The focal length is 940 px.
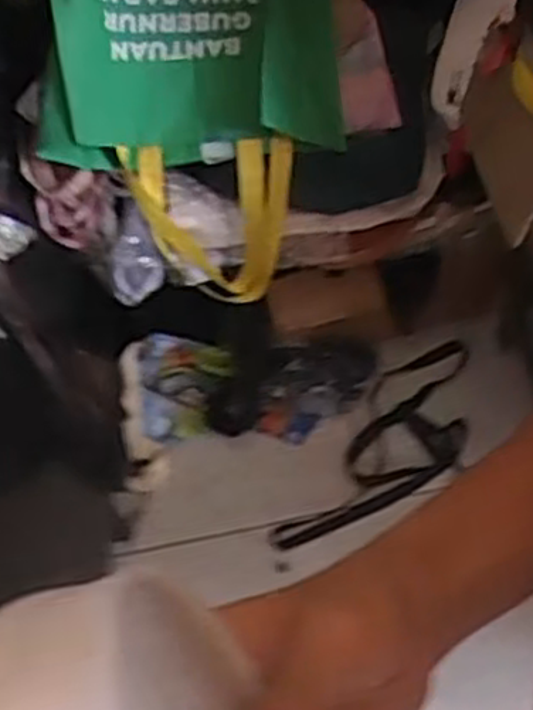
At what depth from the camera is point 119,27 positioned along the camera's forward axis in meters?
1.27

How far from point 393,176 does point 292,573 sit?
648mm

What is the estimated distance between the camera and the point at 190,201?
1364 millimetres

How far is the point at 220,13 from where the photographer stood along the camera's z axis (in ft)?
4.23

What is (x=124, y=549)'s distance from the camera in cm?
163.1

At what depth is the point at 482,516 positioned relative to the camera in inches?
13.63

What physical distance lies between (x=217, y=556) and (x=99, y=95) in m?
0.76

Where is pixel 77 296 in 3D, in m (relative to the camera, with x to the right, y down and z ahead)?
(-0.293, -0.095, 1.559)

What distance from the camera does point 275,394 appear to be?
166.5cm

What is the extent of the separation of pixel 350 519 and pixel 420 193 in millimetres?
551

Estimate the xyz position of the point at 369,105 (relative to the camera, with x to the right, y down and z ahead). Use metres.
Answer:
(0.147, -0.356, 1.318)

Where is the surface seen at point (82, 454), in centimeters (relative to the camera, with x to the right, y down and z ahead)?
(-28.2, 15.3, 156.7)

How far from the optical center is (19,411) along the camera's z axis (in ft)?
4.89

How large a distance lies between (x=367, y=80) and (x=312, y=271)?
1.062 ft

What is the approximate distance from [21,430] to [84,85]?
21.47 inches

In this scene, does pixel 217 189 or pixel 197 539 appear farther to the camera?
pixel 197 539

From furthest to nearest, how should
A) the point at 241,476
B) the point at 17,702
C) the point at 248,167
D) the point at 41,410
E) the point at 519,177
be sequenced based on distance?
1. the point at 241,476
2. the point at 41,410
3. the point at 248,167
4. the point at 519,177
5. the point at 17,702

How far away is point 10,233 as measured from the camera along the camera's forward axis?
3.798 ft

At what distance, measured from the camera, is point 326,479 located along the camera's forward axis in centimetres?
162.7

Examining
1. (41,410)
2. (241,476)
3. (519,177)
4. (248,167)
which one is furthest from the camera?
(241,476)

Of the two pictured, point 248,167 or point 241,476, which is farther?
point 241,476

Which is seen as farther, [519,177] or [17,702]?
[519,177]

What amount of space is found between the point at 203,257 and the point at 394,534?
110.0 centimetres
